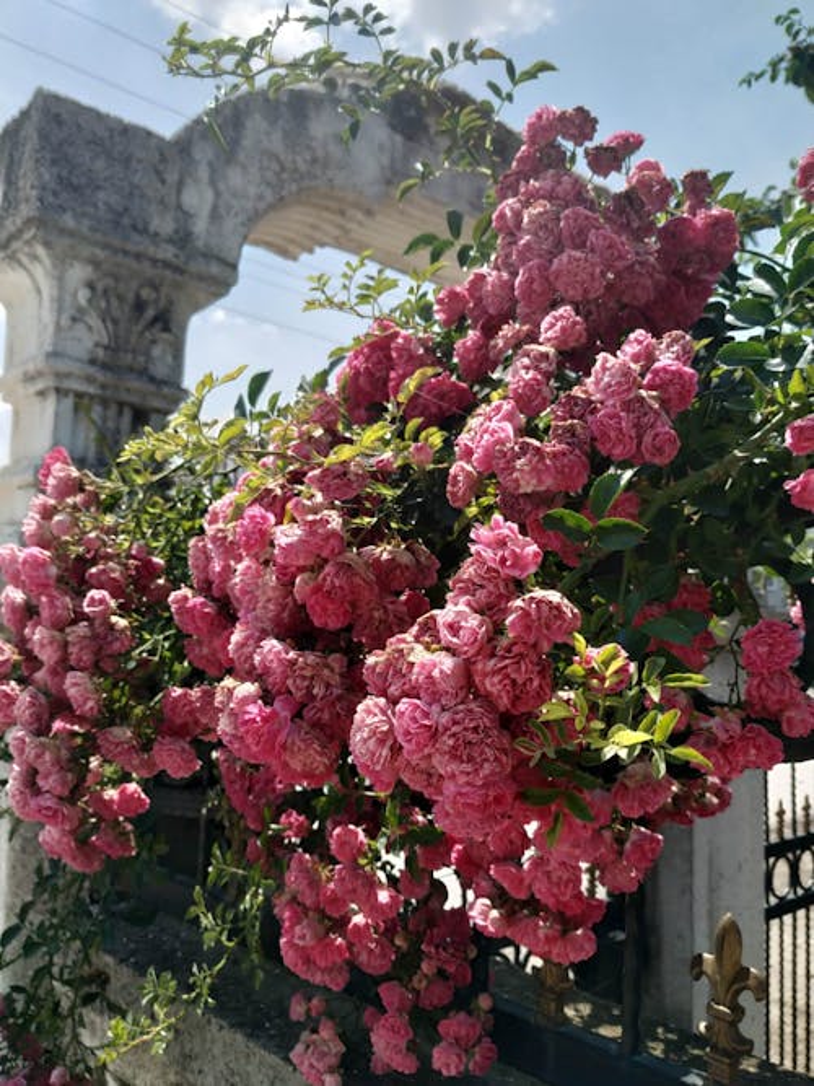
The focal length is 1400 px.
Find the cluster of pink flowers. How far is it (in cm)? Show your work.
Pixel: (588, 249)
Opposite edges: (442, 321), (708, 188)
Span in the image = sqrt((708 - 442)**2 + (321 - 188)**2) = 297 px
Real span ~ 42.7 cm
Depth = focal length * real span / span in the image = 1400 * 42.7 / 297 = 201.3 cm
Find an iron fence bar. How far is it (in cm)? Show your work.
Pixel: (632, 974)
Opposite edges: (629, 1057), (635, 891)
Span in the image = sqrt((635 - 629)**2 + (1057 - 891)**2) = 166 px
Real span ~ 23.6 cm
Depth = focal length * real span / span in the image = 1400 * 23.6 / 166 = 199.0 cm
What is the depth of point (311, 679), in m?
1.749
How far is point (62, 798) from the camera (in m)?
2.284
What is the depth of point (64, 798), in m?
2.288
